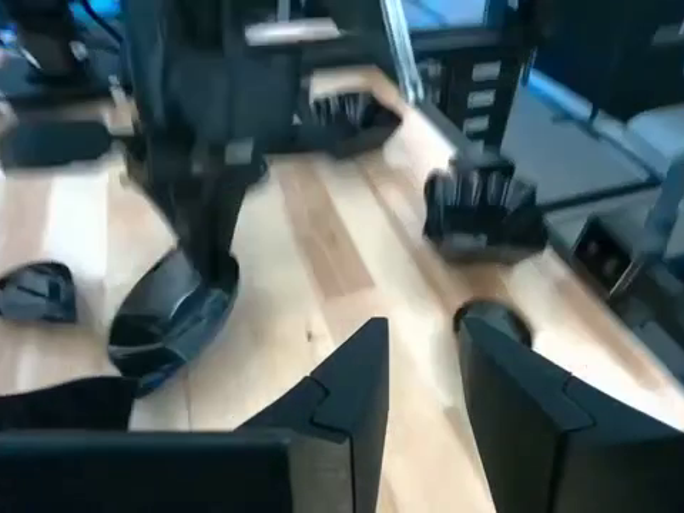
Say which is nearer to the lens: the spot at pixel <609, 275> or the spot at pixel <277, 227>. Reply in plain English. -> The closer one is the spot at pixel <609, 275>.
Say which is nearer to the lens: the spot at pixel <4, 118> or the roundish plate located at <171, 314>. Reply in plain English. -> The closer one is the roundish plate located at <171, 314>.
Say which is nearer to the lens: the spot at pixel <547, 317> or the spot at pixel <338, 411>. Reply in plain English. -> The closer one is the spot at pixel <338, 411>.
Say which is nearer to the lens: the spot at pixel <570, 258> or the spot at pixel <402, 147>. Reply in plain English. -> The closer one is the spot at pixel <570, 258>.
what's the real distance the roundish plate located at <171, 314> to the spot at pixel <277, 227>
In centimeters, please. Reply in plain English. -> That's roughly 12.3 cm.
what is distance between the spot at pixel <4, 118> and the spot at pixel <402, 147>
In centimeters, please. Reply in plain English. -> approx 41.1 cm
